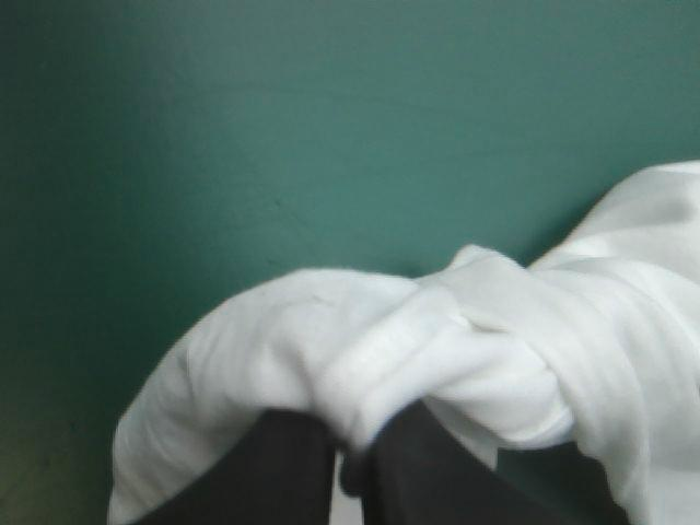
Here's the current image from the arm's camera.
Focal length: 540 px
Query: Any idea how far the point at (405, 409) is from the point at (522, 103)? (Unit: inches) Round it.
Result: 7 in.
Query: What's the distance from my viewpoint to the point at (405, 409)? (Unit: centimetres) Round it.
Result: 9 cm.
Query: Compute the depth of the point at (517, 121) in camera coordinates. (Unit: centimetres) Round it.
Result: 24 cm.
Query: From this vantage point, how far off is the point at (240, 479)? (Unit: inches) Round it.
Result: 3 in.
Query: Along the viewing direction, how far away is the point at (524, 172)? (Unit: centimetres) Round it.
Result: 23 cm.
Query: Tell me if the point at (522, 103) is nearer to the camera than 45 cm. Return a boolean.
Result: True
